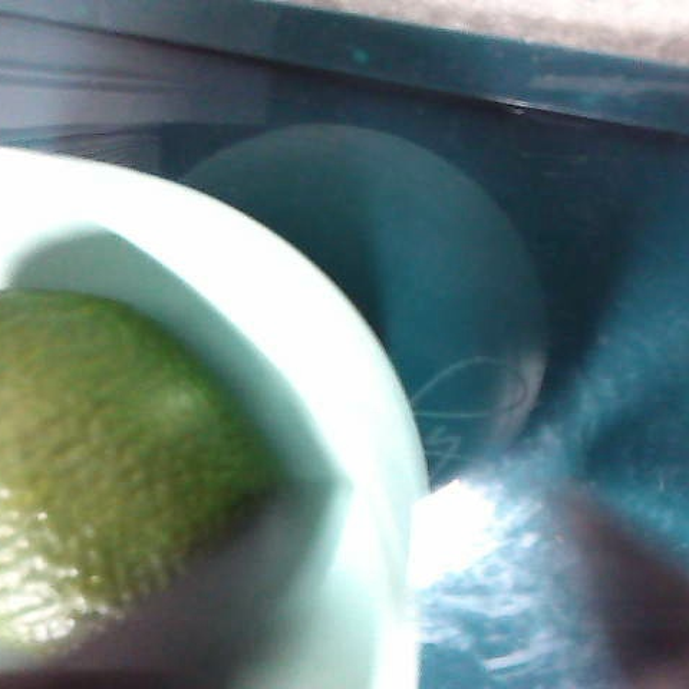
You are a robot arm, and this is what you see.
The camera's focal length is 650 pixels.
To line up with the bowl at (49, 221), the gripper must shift left.
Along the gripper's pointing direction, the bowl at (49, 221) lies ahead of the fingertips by 7 mm.
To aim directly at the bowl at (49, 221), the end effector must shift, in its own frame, up.
